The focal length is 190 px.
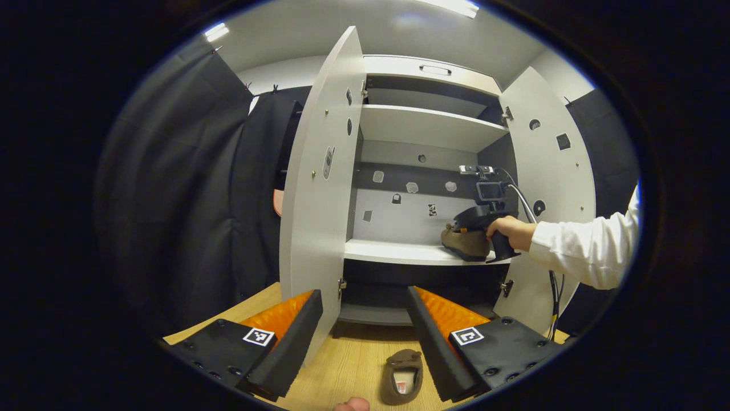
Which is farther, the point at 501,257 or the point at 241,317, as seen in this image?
the point at 241,317

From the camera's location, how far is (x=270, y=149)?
1.05 m

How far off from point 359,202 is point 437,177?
36.7 centimetres

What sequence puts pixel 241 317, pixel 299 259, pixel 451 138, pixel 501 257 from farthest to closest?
pixel 451 138, pixel 241 317, pixel 501 257, pixel 299 259

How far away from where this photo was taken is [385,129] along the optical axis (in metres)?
0.67

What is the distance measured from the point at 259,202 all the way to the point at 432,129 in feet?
3.58

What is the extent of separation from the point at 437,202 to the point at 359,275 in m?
0.49

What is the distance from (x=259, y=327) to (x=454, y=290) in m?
0.74

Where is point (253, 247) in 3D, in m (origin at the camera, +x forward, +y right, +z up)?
(1.010, -0.720, -0.290)

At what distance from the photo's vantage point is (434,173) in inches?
29.37

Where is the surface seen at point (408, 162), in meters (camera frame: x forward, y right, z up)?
(0.759, 0.192, 0.226)

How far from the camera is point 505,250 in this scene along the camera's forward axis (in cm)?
28.5

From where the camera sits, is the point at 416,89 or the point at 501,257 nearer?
the point at 501,257

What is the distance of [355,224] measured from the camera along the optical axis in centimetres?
79.1

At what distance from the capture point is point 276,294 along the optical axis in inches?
27.02

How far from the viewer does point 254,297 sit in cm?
61.0

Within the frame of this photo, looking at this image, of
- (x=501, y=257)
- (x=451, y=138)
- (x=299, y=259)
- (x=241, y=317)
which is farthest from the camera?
(x=451, y=138)

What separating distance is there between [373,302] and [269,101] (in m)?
1.61

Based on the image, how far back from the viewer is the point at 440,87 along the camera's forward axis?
1.721 ft

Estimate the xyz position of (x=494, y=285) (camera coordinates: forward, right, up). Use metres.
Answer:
(0.447, 0.440, -0.294)

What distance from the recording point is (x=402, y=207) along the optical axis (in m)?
0.77

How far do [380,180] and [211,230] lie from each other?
94.9 centimetres
